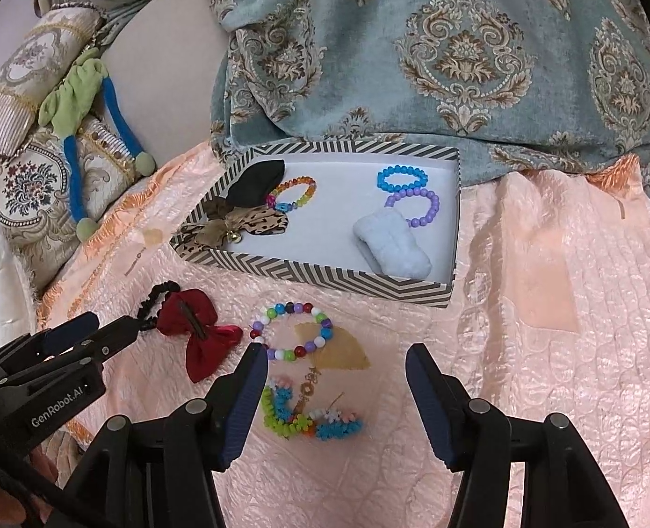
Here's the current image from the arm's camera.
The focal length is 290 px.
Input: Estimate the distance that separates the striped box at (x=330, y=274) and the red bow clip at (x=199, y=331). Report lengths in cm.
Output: Approximately 13 cm.
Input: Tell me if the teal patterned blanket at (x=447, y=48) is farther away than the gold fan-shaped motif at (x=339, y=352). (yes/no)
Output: Yes.
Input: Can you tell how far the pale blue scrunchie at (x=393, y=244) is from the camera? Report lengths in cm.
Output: I'd say 24 cm.
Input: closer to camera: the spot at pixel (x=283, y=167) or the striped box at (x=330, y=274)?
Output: The striped box at (x=330, y=274), by the look of it.
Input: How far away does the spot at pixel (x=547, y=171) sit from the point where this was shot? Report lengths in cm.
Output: 29 cm.
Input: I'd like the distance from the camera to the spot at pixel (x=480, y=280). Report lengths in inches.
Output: Estimated at 9 in.
